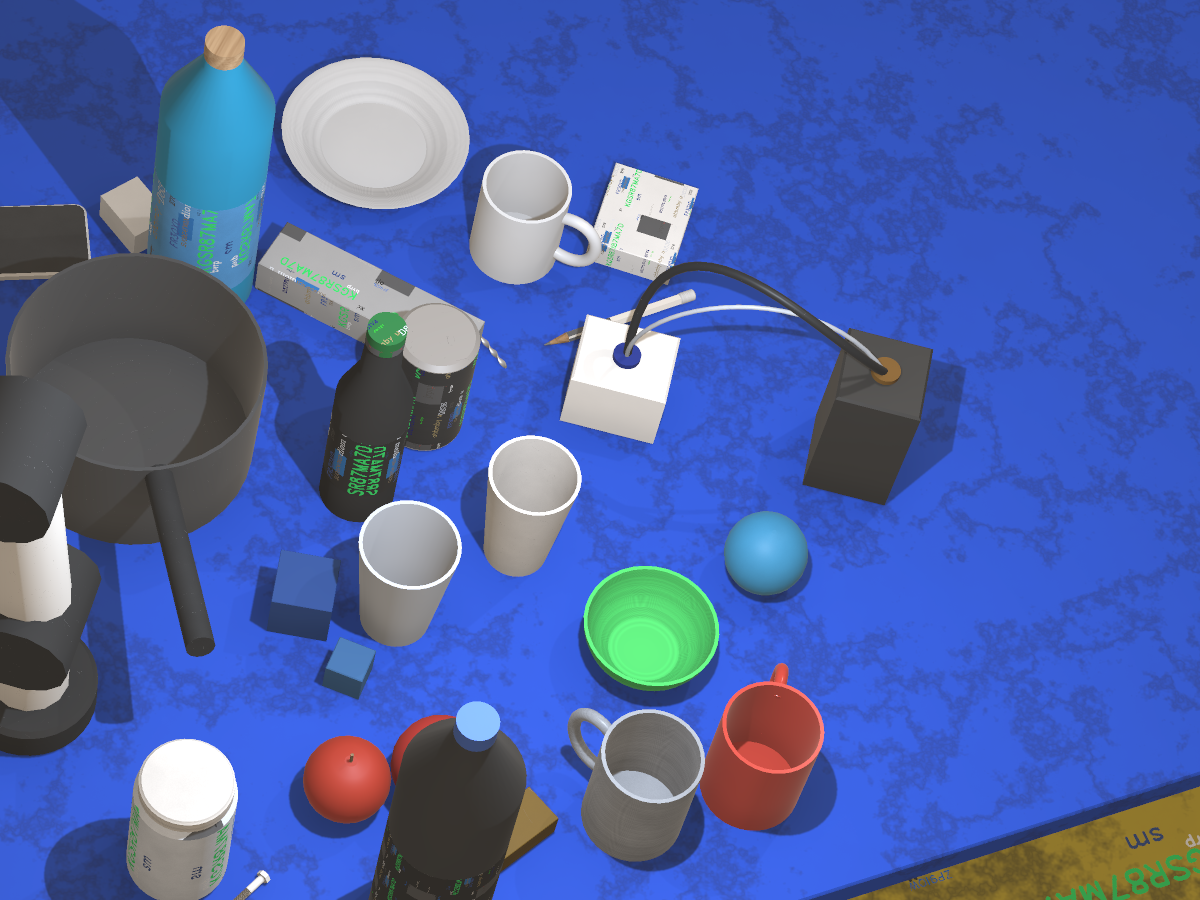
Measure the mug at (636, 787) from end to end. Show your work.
Actual size ≈ 11.9 cm
Edge pixels: (636, 711), (636, 861)
Apparent size = 861 − 711 = 150 px
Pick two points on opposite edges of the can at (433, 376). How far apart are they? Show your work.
Actual size ≈ 5.2 cm
Edge pixels: (406, 376), (472, 377)
Apparent size = √((472 − 406)² + (377 − 376)²) = 66 px
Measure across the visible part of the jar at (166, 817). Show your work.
Actual size ≈ 7.4 cm
Edge pixels: (130, 814), (233, 825)
Apparent size = √((233 − 130)² + (825 − 814)²) = 104 px
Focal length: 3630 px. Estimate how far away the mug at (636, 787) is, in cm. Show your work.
Distance from the camera = focal length × actual size ÷ apparent size = 3630 × 11.9 ÷ 150 = 288.0 cm
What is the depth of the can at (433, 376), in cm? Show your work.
Distance from the camera = focal length × actual size ÷ apparent size = 3630 × 5.2 ÷ 66 = 286.0 cm
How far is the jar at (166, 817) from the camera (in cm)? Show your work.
Distance from the camera = focal length × actual size ÷ apparent size = 3630 × 7.4 ÷ 104 = 258.3 cm
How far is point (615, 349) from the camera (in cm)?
291.7
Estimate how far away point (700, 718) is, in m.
2.830
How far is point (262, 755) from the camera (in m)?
2.754
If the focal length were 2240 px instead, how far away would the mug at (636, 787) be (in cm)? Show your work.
Distance from the camera = focal length × actual size ÷ apparent size = 2240 × 11.9 ÷ 150 = 177.7 cm
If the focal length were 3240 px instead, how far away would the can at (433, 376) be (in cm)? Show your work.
Distance from the camera = focal length × actual size ÷ apparent size = 3240 × 5.2 ÷ 66 = 255.3 cm
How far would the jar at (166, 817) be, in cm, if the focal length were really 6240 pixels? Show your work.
Distance from the camera = focal length × actual size ÷ apparent size = 6240 × 7.4 ÷ 104 = 444.0 cm
